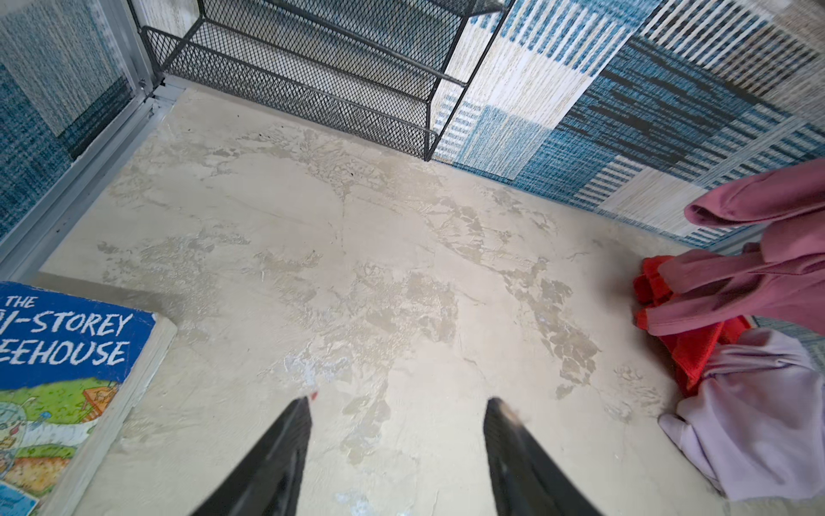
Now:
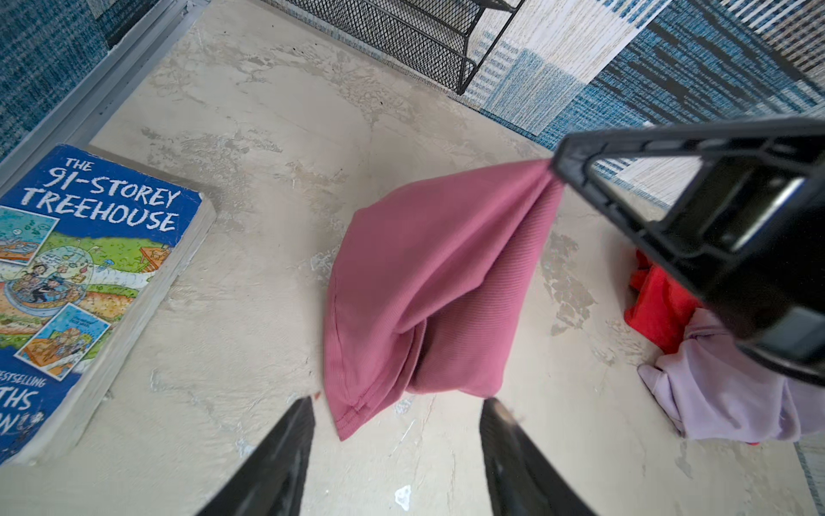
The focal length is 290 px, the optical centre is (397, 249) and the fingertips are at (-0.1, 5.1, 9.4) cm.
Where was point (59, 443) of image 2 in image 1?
out of view
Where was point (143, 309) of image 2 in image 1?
[84, 466]
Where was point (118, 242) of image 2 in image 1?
[58, 388]
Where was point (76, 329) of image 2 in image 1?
out of view
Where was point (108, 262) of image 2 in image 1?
[44, 415]
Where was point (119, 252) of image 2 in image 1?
[58, 400]
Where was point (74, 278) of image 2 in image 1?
[2, 443]
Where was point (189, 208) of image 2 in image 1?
[142, 333]
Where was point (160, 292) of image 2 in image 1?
[108, 437]
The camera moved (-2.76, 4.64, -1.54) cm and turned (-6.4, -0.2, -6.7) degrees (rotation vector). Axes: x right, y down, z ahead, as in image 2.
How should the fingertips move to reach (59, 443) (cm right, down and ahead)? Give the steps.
Match in image 1: out of view, so can't triangulate
Depth by eye ≈ 18.6 cm
Right of the camera ≈ -21.8 cm
Down from the camera ≈ 11.7 cm
From the fingertips = (right, down, depth) − fingertips = (-21.8, 11.7, 18.6) − (-0.1, 5.1, 9.4) = (-21.7, 6.6, 9.2) cm
Is that point where the fingertips would close? no
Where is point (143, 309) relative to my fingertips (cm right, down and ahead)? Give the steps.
Match in image 1: (84, 466)
Lens distortion: small, but non-square pixels can throw off triangulation
Depth by eye ≈ 22.8 cm
Right of the camera ≈ -20.0 cm
Down from the camera ≈ 4.4 cm
From the fingertips = (right, down, depth) − fingertips = (-20.0, 4.4, 22.8) − (-0.1, 5.1, 9.4) = (-19.9, -0.7, 13.4) cm
Is that point where the fingertips would close? no
